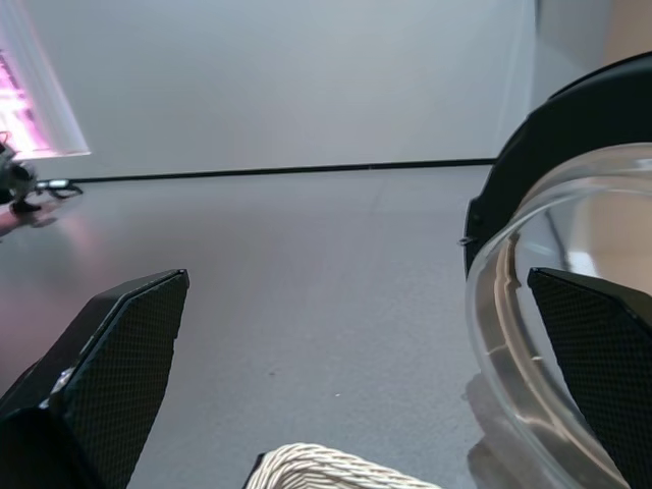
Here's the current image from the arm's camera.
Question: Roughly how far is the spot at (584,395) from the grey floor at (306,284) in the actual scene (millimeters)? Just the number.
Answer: 1092

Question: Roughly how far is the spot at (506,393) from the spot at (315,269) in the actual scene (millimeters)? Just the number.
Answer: 875

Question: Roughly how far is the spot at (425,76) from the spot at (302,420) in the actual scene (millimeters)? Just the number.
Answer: 1336

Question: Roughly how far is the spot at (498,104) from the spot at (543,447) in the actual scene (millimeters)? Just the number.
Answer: 1455

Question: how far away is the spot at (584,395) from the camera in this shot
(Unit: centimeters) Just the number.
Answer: 8.5

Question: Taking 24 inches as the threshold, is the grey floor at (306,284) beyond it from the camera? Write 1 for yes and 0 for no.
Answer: 1

